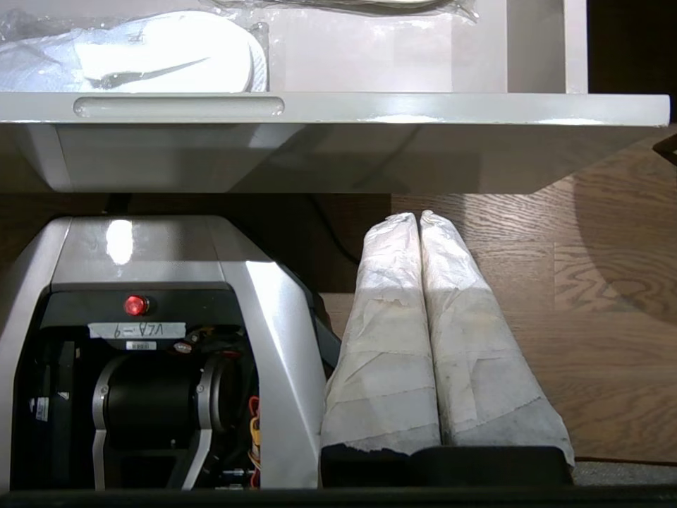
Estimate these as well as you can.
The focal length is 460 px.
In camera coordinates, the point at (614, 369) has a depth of 78.0 cm.
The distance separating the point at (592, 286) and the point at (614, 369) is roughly 15.5 cm.
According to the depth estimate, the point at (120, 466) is 64.5 cm from the camera.
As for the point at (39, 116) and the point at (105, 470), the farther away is the point at (105, 470).
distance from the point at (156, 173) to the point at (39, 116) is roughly 13.2 cm
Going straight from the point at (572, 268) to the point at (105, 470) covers 80.3 cm.
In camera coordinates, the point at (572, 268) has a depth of 79.6 cm.
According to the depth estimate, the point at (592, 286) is 79.0 cm from the camera.
